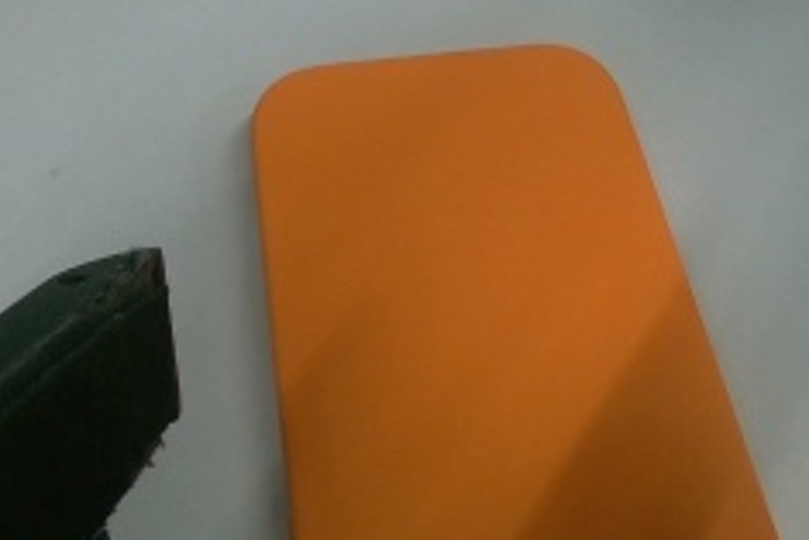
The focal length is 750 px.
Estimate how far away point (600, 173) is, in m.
0.14
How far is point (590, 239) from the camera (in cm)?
13.9
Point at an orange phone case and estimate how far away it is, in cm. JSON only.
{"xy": [528, 503], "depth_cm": 11.7}
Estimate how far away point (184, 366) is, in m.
0.13
